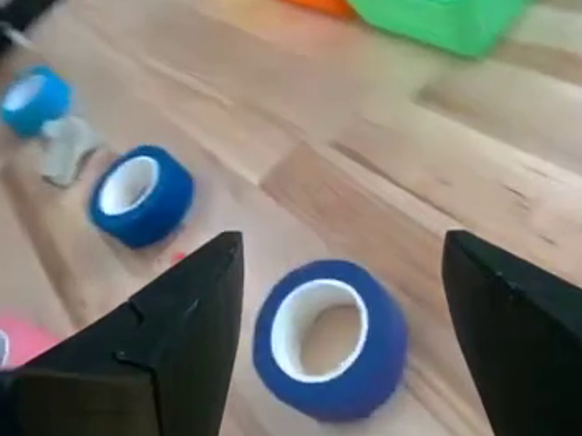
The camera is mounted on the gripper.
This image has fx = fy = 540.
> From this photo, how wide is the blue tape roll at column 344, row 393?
about 6.5 centimeters
